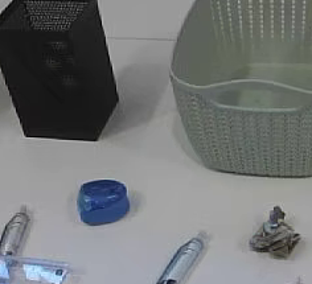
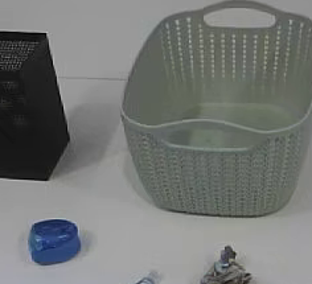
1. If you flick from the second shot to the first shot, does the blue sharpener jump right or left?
right
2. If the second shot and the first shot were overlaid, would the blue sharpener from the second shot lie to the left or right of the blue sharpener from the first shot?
left
